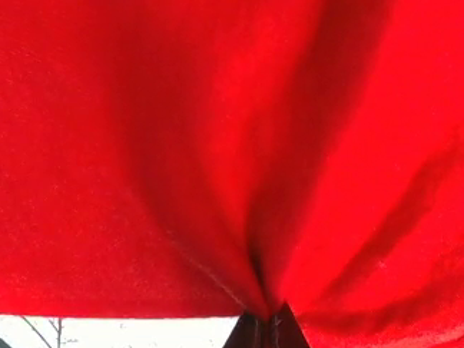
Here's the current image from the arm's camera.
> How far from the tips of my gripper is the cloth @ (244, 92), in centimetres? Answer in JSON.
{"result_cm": 6.8}
